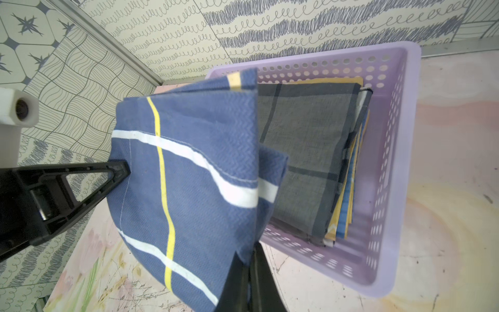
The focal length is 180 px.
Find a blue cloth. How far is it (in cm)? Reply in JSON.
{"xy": [191, 206], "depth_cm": 14.2}
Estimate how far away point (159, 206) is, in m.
0.173
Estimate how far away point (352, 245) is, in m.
0.225
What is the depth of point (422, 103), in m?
0.248
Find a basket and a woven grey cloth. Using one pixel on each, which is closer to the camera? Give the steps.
Basket: at (361, 260), depth ≈ 21.5 cm
Woven grey cloth: at (305, 114), depth ≈ 25.7 cm
Compare the depths: 21.5 < 25.7
Closer: basket
